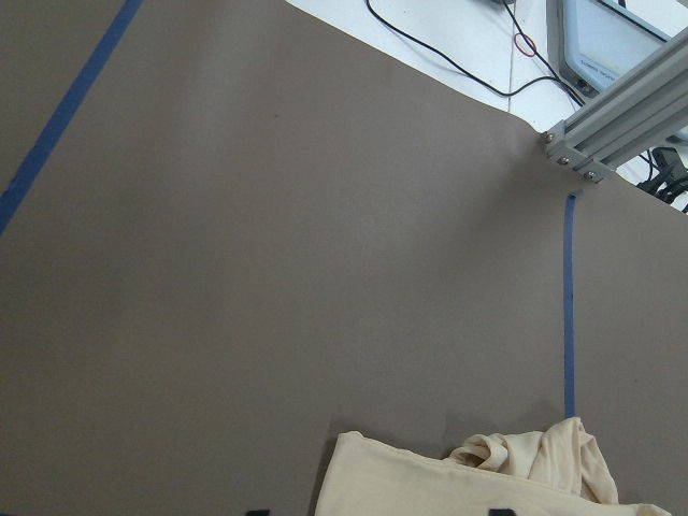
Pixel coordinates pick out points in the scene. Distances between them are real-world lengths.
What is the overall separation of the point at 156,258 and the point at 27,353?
3.20 inches

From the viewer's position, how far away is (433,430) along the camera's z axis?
1.073 ft

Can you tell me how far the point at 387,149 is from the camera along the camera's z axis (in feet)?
1.313

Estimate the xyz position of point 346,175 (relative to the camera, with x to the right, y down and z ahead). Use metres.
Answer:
(0.002, -0.063, 0.374)

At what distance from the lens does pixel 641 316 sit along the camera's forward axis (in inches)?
17.78

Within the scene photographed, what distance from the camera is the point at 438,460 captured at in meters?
0.315

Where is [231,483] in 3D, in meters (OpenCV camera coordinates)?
(-0.060, 0.120, 0.267)

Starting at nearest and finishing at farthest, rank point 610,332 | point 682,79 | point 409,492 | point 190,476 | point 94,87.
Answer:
point 190,476 < point 409,492 < point 94,87 < point 682,79 < point 610,332

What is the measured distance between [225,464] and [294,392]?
55 mm

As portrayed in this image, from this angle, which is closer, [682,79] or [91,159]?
[91,159]

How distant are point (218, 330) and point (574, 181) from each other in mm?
370

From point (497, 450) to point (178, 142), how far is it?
294mm

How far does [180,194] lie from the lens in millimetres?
315

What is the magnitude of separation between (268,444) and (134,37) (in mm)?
284

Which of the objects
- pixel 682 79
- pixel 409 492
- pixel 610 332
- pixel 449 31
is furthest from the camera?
pixel 449 31

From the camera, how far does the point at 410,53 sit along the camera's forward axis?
2.037 ft

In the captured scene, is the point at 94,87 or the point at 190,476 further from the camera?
the point at 94,87

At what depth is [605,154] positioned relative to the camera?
1.499 feet

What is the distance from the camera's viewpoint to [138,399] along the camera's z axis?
0.264m

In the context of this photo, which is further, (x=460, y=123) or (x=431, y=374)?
(x=460, y=123)

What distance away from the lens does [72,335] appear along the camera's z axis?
262mm

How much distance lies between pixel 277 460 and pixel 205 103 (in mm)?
239

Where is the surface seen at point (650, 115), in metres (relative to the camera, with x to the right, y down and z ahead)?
(0.252, -0.119, 0.409)
